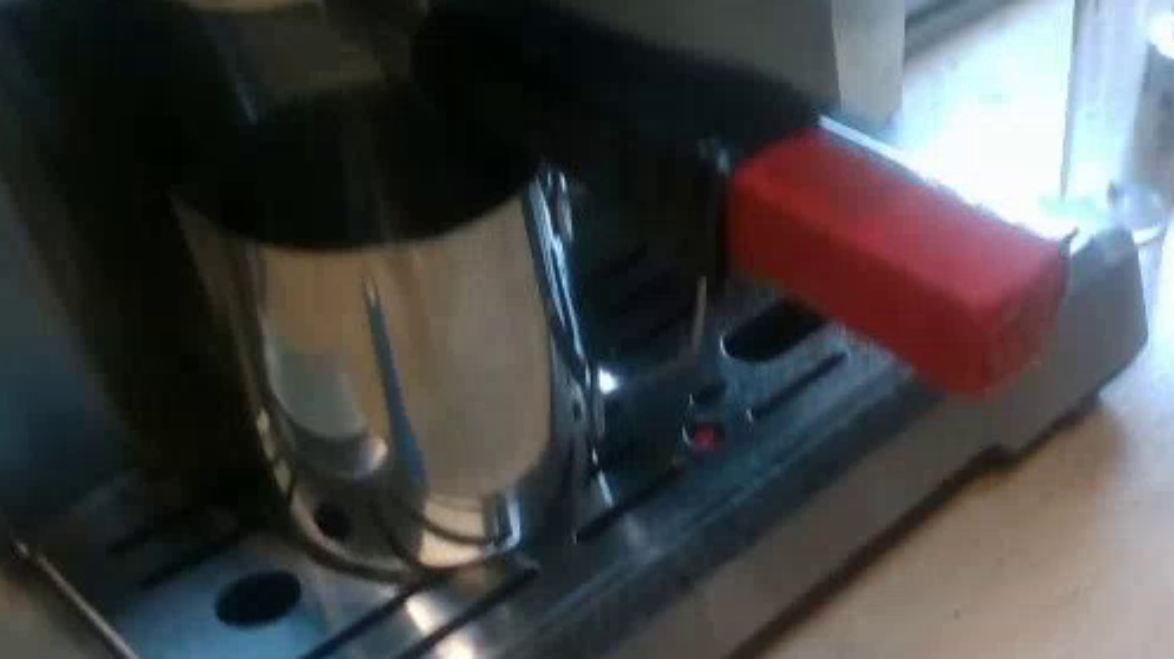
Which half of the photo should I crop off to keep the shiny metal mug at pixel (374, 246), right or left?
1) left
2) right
2)
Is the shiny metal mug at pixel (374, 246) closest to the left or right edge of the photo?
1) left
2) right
1)
